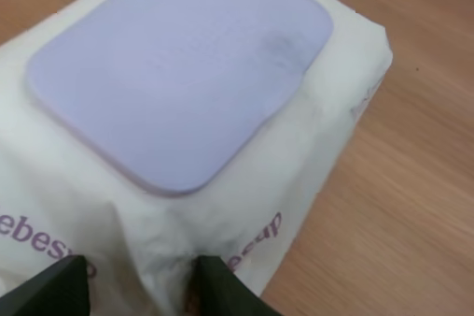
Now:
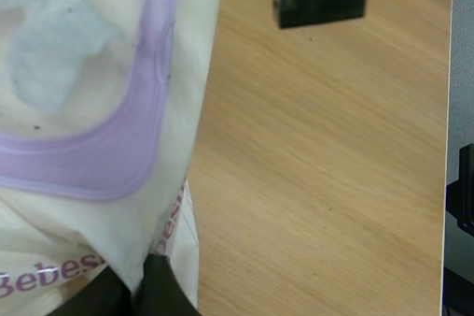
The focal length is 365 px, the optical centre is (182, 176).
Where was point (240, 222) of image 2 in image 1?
[337, 252]
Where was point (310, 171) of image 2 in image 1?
[412, 207]
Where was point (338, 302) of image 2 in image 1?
out of view
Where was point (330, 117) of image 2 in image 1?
[436, 151]
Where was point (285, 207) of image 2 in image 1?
[384, 241]
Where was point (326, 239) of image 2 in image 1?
[427, 281]
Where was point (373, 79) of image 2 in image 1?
out of view
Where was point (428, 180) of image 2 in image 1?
out of view
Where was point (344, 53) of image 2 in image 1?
[454, 84]
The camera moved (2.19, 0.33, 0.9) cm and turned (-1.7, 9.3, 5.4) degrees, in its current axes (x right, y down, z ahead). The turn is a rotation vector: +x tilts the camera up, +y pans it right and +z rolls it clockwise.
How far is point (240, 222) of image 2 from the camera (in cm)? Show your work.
In image 1: (337, 252)
Lens distortion: small
Corrected for the turn = (337, 252) rotated by (1.7, -9.3, -5.4) degrees = (276, 226)
Shift in x = 276 − 240 = 36 px
Pixels from centre = 276 − 182 = 94 px
Depth = (focal length × move right − pixels from centre × move ahead) ÷ shift = (365 × 2.19 − 94 × 0.9) ÷ 36 = (799.35 − 84.6) ÷ 36 = 714.75 ÷ 36 = 19.9 cm
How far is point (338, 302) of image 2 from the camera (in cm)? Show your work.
In image 1: out of view, so can't triangulate
Estimated depth ≈ 18.7 cm
